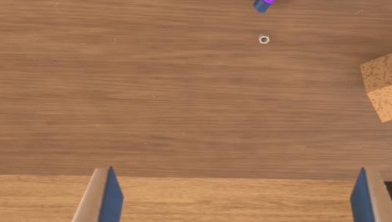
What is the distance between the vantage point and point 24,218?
226.6 centimetres

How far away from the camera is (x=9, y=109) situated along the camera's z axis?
59.0 cm

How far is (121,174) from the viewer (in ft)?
2.293

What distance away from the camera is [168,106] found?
0.566 m

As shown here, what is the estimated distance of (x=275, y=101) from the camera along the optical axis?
0.547m

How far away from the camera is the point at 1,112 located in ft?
1.954

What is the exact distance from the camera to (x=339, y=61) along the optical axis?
0.489m

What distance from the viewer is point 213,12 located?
1.475ft

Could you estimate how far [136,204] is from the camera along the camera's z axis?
210.0cm
